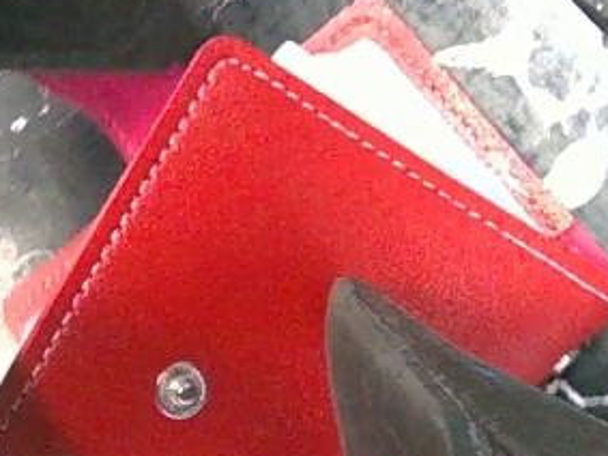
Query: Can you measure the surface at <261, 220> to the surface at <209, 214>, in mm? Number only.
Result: 8
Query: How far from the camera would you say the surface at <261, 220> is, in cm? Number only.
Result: 14.8
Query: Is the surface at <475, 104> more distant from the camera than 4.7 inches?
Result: Yes.
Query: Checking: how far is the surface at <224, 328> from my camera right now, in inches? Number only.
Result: 6.0
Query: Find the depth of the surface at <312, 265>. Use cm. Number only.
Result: 15.2
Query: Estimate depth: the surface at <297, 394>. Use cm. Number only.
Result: 15.7
